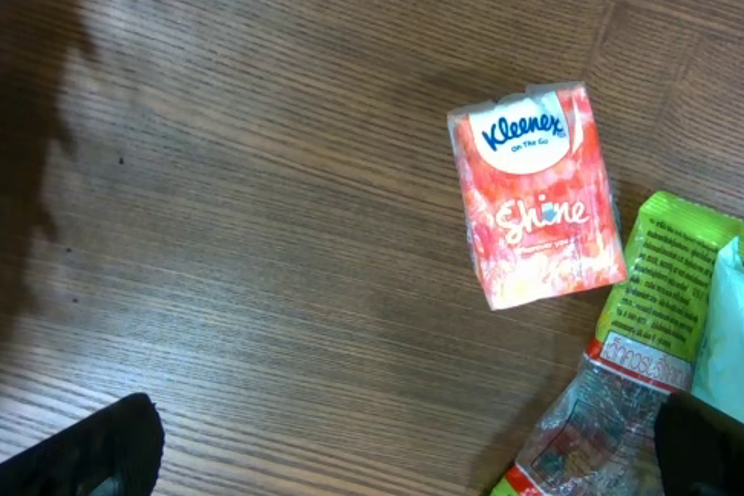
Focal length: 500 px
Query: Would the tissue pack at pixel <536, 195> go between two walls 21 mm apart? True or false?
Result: False
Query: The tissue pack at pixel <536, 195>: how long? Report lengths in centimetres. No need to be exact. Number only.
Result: 7
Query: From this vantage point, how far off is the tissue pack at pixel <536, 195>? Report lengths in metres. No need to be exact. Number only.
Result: 0.18
